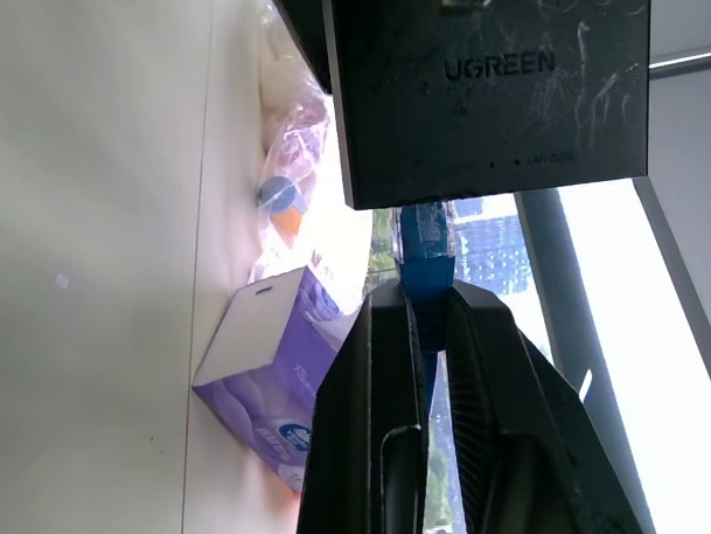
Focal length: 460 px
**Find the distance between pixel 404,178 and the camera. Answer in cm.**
I'd say 6.8 centimetres.

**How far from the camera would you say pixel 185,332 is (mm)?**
Estimated at 227 millimetres.

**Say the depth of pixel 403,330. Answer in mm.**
Approximately 76 millimetres.

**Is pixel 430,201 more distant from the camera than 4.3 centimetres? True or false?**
True

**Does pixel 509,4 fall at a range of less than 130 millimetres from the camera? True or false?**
True

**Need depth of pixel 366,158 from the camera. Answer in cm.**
Pixel 366,158 sits about 6.7 centimetres away.

